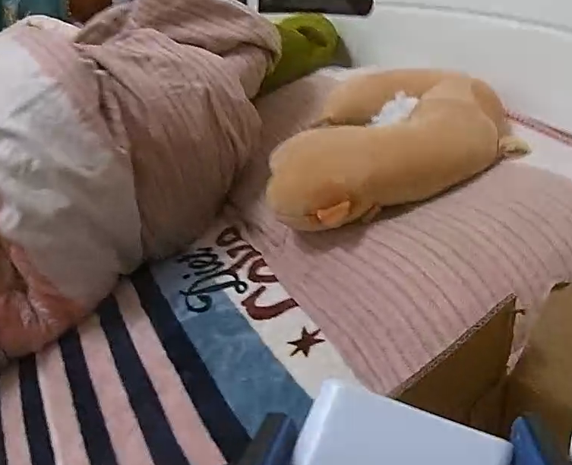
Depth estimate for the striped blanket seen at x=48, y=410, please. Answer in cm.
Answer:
I'd estimate 46.4 cm.
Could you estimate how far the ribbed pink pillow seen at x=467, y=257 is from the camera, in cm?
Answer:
It's 38.6 cm away.
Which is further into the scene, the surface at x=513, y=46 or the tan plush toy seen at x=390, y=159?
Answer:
The surface at x=513, y=46 is deeper.
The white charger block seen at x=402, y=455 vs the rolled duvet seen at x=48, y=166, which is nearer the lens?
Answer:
The white charger block is closest.
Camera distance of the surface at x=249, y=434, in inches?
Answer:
Close to 15.3 in.
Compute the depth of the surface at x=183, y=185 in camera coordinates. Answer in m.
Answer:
0.591 m from the camera.
